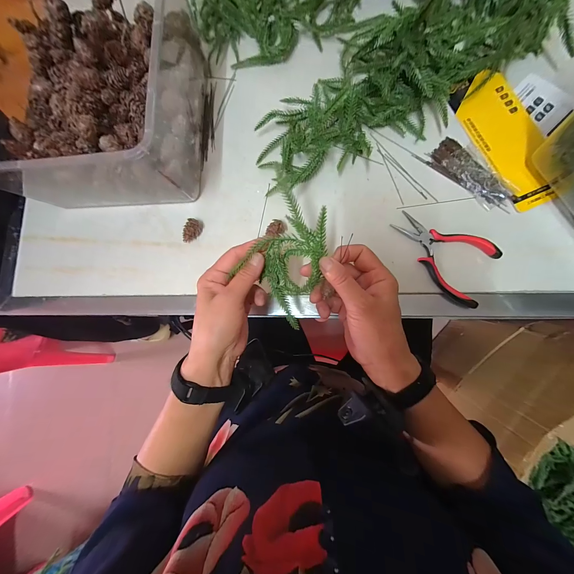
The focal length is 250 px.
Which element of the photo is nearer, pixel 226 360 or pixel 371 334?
pixel 371 334

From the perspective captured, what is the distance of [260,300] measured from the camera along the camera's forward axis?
10.59 inches

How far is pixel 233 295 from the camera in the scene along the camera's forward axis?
0.239m

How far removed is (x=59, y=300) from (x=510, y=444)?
945mm

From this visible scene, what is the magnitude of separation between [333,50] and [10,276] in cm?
64.3

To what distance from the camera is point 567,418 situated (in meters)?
0.523

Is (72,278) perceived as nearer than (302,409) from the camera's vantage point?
No

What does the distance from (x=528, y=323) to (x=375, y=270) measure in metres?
0.815

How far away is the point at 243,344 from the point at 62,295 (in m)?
0.347

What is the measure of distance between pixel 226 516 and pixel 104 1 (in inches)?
23.40

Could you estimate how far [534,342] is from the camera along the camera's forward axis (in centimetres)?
67.4

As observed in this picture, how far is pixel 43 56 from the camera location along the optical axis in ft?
1.150

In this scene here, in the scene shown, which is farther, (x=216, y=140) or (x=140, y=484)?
(x=216, y=140)

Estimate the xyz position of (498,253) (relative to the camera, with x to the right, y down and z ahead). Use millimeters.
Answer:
(262, -41, 307)

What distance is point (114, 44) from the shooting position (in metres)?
0.314

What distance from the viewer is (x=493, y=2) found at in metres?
0.331

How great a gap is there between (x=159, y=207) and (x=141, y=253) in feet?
0.259

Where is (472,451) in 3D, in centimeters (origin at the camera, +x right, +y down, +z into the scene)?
(18.0, 16.0, 24.1)

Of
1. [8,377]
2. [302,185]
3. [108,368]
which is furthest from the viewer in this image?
[108,368]

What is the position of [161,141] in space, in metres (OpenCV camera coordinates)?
(-0.157, -0.182, 0.310)

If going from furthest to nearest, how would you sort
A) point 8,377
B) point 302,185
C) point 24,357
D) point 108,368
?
point 108,368
point 8,377
point 24,357
point 302,185

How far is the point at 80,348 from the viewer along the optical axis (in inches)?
41.49

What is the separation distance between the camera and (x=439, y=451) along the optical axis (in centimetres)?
24.4
